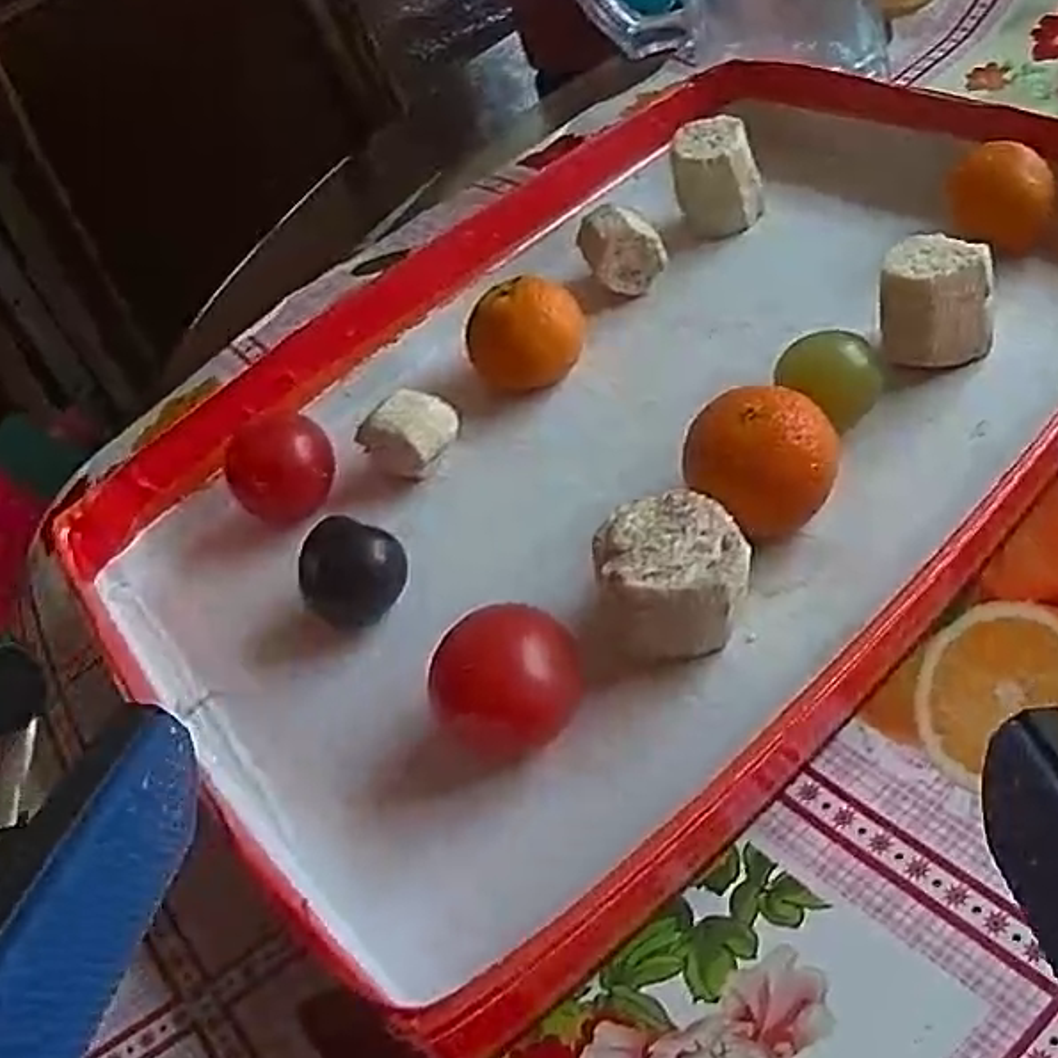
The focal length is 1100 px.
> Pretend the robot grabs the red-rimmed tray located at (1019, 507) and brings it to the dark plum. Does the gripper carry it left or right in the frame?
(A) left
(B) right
(A) left
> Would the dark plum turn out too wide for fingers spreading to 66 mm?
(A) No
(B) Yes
(A) No
